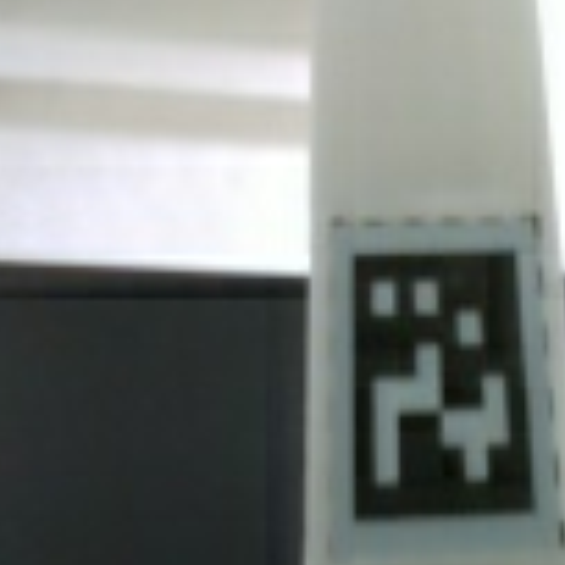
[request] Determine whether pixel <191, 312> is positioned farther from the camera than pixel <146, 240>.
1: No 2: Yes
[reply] 2
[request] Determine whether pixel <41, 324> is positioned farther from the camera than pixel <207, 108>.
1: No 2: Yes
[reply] 2
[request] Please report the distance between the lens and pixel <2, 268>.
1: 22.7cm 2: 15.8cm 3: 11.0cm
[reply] 1
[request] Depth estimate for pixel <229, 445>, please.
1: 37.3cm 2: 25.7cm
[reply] 2
